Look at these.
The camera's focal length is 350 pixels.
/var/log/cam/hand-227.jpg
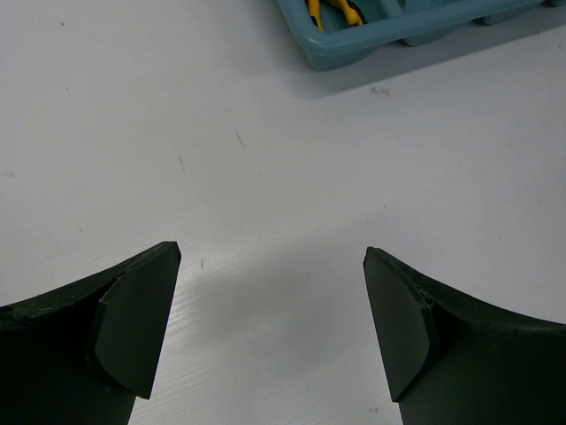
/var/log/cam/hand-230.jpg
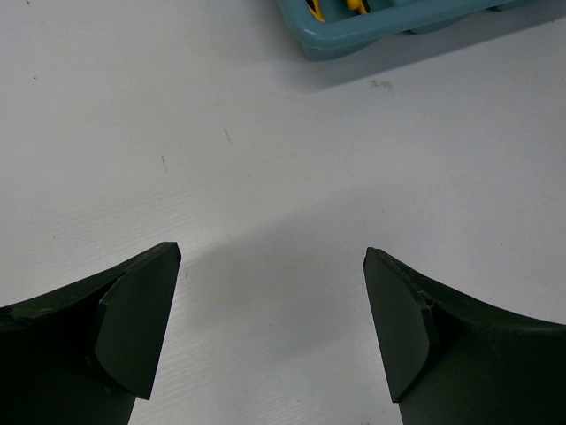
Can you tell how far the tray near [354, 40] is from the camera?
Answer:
27.0 cm
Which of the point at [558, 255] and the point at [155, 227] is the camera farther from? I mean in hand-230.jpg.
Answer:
the point at [558, 255]
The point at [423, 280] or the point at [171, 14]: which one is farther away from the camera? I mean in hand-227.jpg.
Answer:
the point at [171, 14]
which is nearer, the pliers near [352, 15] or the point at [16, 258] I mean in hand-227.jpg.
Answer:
the point at [16, 258]
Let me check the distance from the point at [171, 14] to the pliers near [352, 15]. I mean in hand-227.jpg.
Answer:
19.7 cm
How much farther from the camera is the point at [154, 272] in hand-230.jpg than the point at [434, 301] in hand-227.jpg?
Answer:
3.6 cm
